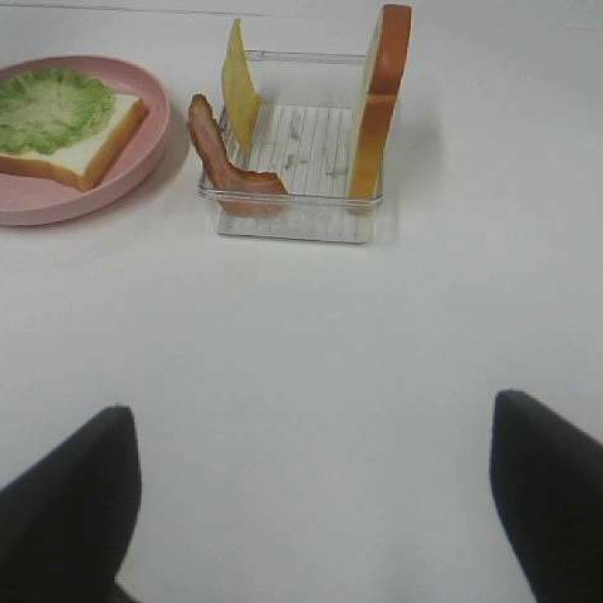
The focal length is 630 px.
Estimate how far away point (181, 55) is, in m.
0.642
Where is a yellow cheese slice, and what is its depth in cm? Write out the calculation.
Pixel: (243, 99)
Edges: (229, 35), (251, 141)
Span in the image = sqrt((251 - 229)^2 + (141 - 35)^2) = 108 px
Physical span: about 8.8 cm
Depth = focal length * physical span / span in the image = 630 * 8.8 / 108 = 51.3 cm
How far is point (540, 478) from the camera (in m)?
0.099
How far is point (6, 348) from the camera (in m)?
0.420
